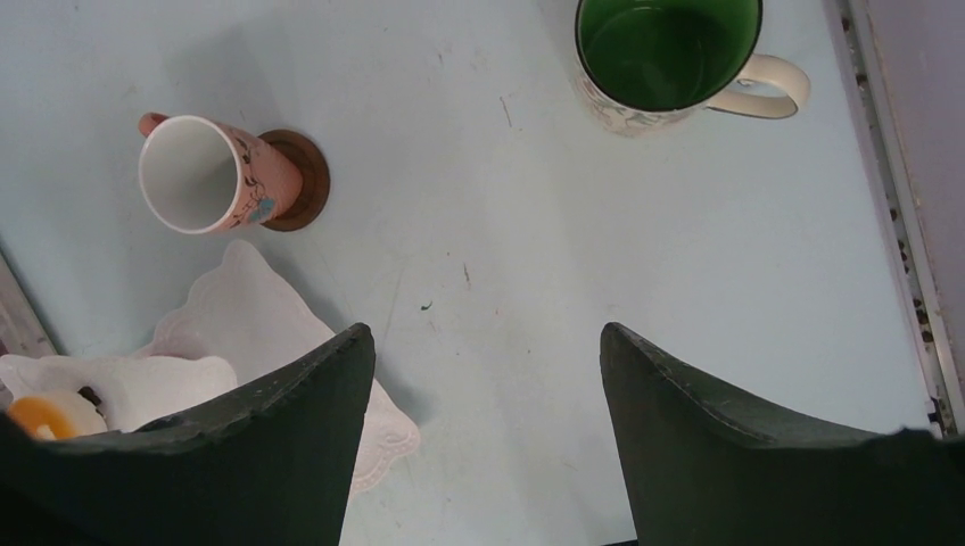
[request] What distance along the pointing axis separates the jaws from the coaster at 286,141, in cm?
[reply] 28.3 centimeters
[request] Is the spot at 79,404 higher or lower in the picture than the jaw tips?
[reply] lower
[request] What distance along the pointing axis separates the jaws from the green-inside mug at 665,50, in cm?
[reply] 28.6 centimeters
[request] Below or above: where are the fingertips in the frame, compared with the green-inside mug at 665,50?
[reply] below
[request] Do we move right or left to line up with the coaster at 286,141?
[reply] left
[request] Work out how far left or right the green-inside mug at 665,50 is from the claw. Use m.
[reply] right by 0.137 meters
